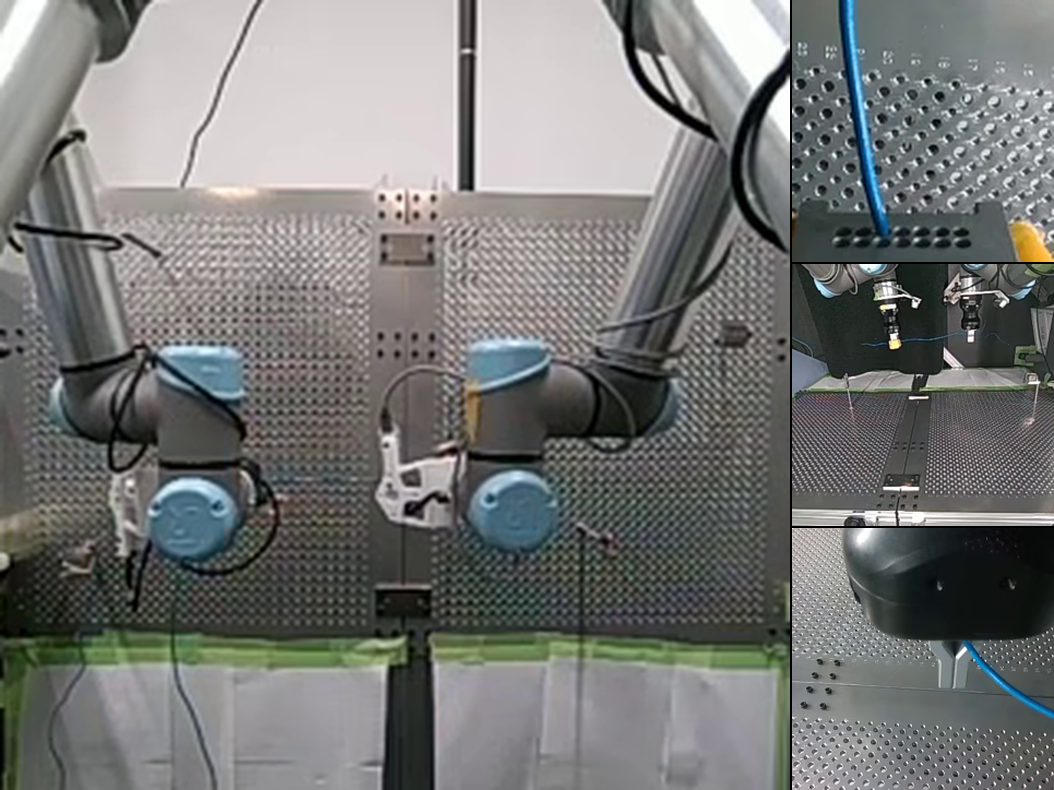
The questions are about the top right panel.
Input: Estimate how far from the lens the spot at pixel (976, 179) is.
[A] 18.8 in
[B] 9.1 in
Output: [A]
Input: How far does the camera sit from the spot at pixel (1046, 47)?
[A] 17.8 in
[B] 82.1 in
[C] 49.3 in
[D] 29.6 in
Output: [A]
Input: what is distance of the spot at pixel (903, 141) to the camera
[A] 9.7 in
[B] 34.8 in
[C] 18.4 in
Output: [C]
Input: Any idea how far the spot at pixel (874, 148) is from the spot at pixel (878, 111)?
[A] 1.1 in
[B] 0.6 in
Output: [A]
Input: Estimate how far from the lens the spot at pixel (988, 5) is.
[A] 17.4 in
[B] 12.3 in
Output: [A]
Input: Please give distance of the spot at pixel (929, 45) from the spot at pixel (988, 5).
[A] 1.9 in
[B] 0.9 in
[C] 0.5 in
Output: [A]
Input: So how far away from us is the spot at pixel (878, 111) in this picture?
[A] 36.7 in
[B] 18.1 in
Output: [B]
Input: how far away is the spot at pixel (903, 141) from the spot at pixel (1046, 47)
[A] 2.8 in
[B] 4.7 in
Output: [B]
